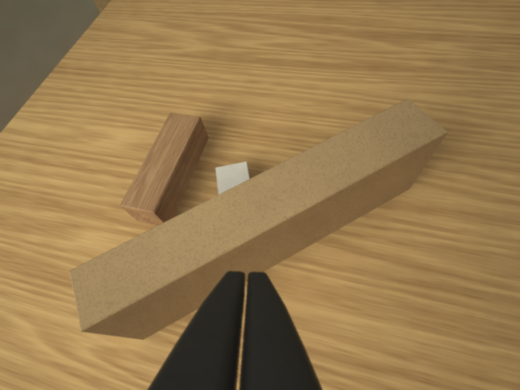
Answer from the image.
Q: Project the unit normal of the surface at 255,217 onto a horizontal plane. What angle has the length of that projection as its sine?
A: Around 0 degrees.
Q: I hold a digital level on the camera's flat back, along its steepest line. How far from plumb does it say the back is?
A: Around 60 degrees.
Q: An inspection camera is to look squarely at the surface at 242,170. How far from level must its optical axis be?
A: Around 90 degrees.
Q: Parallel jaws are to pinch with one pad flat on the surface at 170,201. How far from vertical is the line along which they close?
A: Around 90 degrees.
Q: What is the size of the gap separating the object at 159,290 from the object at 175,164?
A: Around 1.5 inches.
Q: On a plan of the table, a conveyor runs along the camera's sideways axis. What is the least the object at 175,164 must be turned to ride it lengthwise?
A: Around 75 degrees.
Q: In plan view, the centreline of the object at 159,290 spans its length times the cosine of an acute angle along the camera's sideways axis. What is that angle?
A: Around 28 degrees.
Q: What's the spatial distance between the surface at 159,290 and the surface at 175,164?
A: Around 4.9 inches.
